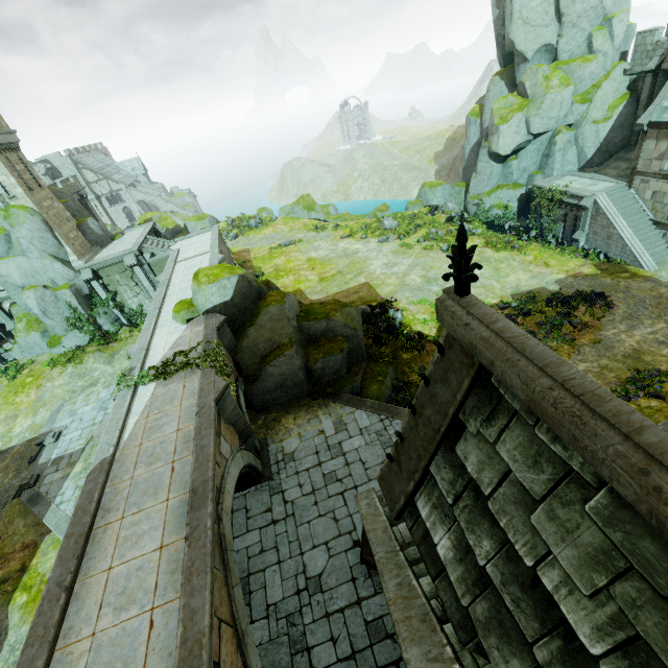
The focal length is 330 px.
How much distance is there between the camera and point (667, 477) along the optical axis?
2.19 metres

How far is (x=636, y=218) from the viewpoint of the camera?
73.4 feet

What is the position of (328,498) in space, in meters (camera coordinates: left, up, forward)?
(0.23, -6.58, 13.36)

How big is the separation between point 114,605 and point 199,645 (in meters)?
2.67

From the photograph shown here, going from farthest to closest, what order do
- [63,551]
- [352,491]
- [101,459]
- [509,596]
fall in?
[352,491], [101,459], [63,551], [509,596]

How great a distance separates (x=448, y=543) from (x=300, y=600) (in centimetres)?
925

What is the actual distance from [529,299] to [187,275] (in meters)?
23.1

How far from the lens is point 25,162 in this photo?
25.0m

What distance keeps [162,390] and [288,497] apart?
22.2 feet

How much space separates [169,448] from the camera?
11.0 meters

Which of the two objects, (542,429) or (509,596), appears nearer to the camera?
(542,429)

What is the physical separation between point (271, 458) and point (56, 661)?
9027 mm

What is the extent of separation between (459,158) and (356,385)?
183 feet

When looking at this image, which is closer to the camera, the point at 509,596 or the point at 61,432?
the point at 509,596

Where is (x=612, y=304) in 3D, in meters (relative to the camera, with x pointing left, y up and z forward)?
(-16.24, 1.74, 19.50)

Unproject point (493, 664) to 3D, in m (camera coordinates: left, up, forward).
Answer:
(-1.71, -3.55, 3.59)

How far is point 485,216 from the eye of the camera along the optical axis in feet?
102

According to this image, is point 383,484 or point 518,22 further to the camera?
point 518,22

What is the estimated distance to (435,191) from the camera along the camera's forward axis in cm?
3438

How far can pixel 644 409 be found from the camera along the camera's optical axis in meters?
13.8

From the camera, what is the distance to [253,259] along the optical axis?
35.9 meters

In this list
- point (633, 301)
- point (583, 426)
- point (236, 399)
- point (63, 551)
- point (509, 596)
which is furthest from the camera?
point (633, 301)

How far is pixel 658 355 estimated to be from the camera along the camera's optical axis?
638 inches
